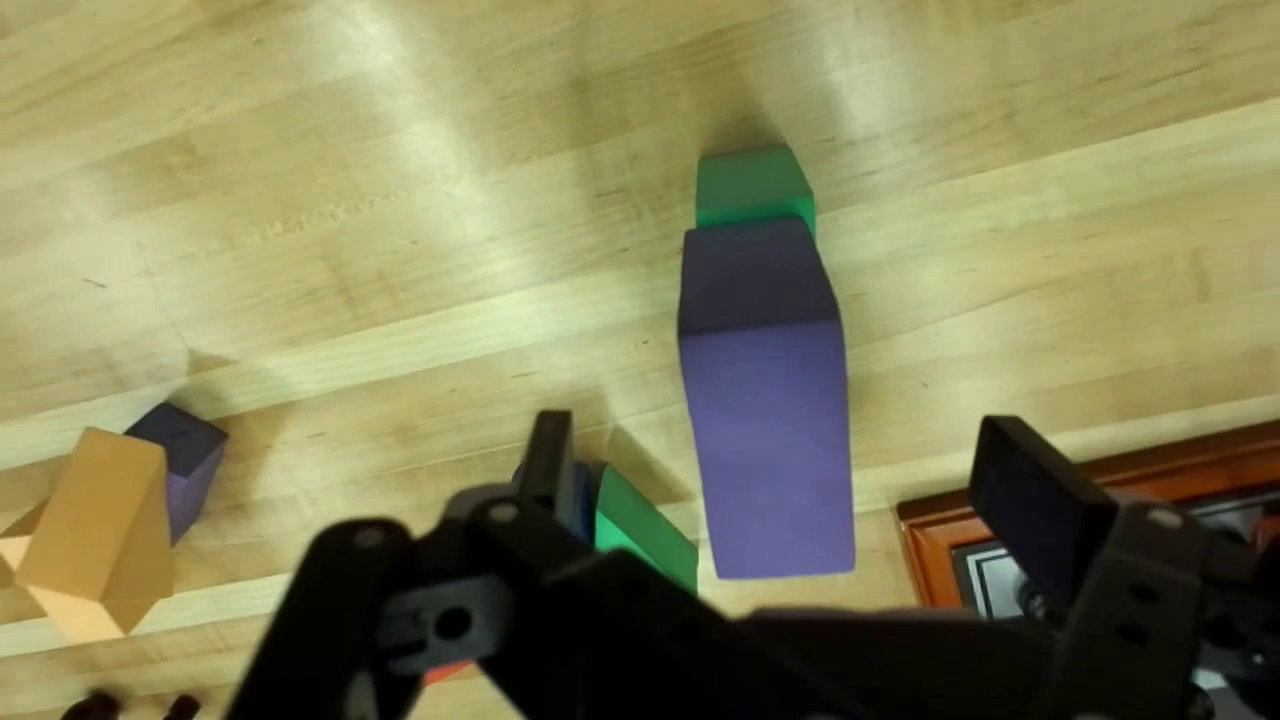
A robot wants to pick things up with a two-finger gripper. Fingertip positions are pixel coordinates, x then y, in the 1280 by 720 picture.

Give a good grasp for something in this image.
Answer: [[658, 401], [876, 380]]

